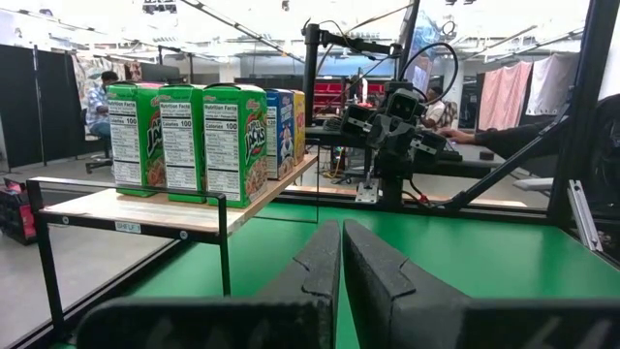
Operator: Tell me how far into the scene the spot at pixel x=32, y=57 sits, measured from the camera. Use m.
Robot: 4.19 metres
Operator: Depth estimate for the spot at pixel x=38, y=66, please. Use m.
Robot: 4.26 metres
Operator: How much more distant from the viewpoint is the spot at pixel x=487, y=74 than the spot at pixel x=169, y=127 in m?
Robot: 5.45 metres
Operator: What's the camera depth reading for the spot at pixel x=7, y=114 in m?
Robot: 4.03 metres
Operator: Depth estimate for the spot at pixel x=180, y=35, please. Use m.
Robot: 4.74 metres
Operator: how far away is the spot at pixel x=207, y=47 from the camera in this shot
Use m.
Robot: 4.76 metres
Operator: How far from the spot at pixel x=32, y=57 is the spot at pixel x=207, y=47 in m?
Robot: 2.28 metres
